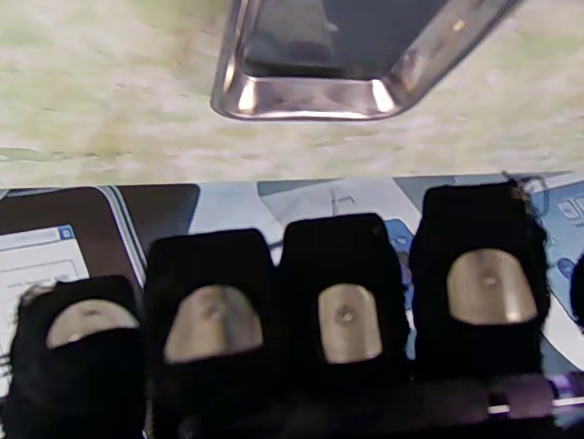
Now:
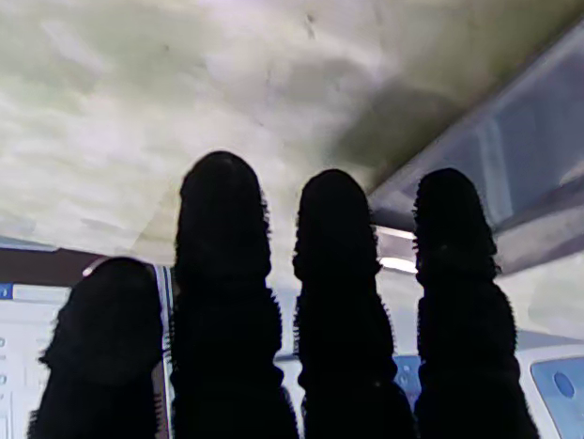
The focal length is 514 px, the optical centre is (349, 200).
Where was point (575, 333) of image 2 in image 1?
[527, 165]
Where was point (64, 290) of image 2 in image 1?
[20, 235]
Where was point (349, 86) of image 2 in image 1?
out of view
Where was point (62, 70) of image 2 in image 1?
out of view
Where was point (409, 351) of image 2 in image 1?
hidden
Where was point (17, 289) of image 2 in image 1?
out of view
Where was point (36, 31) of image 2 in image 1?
out of view
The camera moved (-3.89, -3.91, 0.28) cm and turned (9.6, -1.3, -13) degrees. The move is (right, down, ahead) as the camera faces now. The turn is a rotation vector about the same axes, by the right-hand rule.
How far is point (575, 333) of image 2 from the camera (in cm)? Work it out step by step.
Match in image 1: (527, 165)
Lens distortion: small
Without the rotation = (527, 165) rotated by (-9.6, 1.3, 13) degrees = (535, 294)
Shift in x = 535 - 575 = -40 px
Pixels from centre = 535 - 349 = 186 px
Depth = (focal length · move right - pixels from centre · move ahead) / shift = (514 · (-3.89) - 186 · 0.28) / (-40) = (-1999.46 - 52.08) / (-40) = -2051.54 / (-40) = 51.3 cm
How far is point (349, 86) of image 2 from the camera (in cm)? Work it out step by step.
Match in image 1: out of view, so can't triangulate
Depth by eye ≈ 17.3 cm
